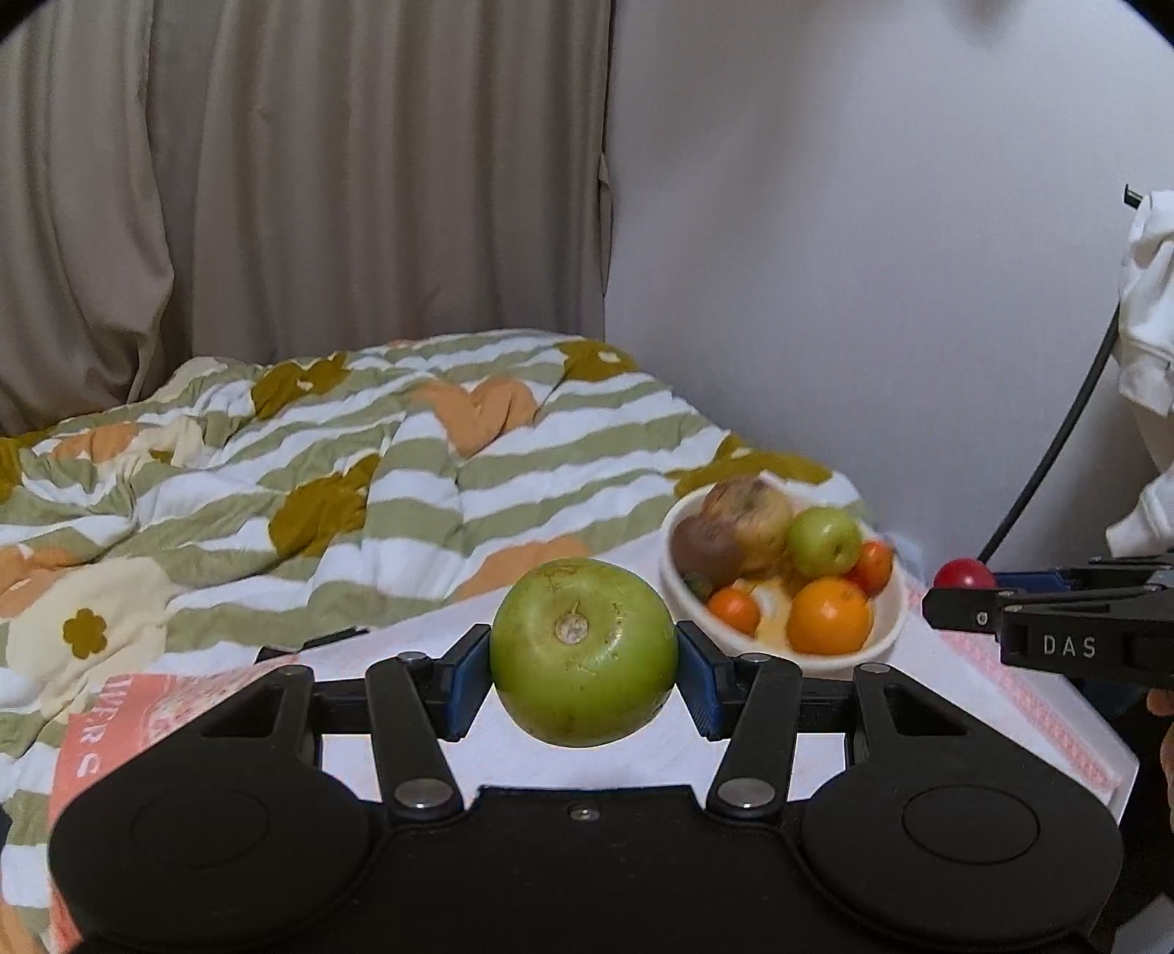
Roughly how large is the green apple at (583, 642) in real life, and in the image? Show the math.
Physical size: about 4.8 cm
Endpoints: (583, 558), (583, 746)
Size in the image = 746 - 558 = 188 px
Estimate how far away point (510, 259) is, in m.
1.38
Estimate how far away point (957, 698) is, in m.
0.32
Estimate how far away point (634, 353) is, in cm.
138.4
